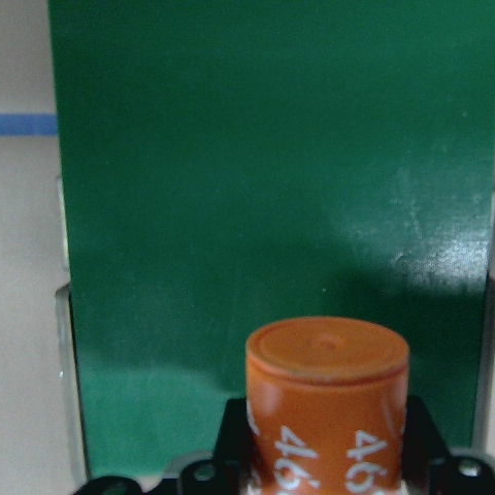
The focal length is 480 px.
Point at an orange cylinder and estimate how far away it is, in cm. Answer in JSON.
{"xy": [327, 375], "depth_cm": 12.6}
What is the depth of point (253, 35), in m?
0.152
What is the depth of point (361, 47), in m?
0.155
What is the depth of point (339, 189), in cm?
16.3
